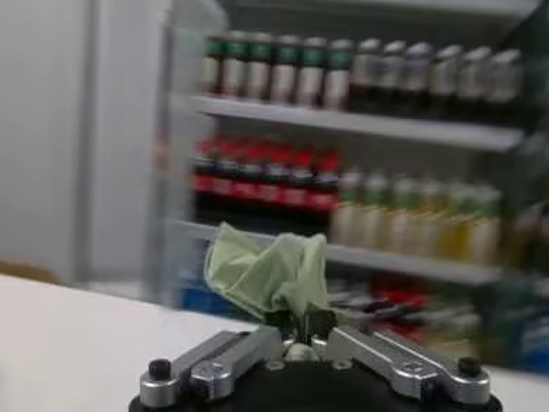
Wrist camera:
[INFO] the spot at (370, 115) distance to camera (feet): 4
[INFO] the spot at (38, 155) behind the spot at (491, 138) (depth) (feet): 3
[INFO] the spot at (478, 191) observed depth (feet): 4
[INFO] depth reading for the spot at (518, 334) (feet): 4
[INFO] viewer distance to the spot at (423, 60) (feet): 4
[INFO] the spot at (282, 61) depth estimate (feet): 4
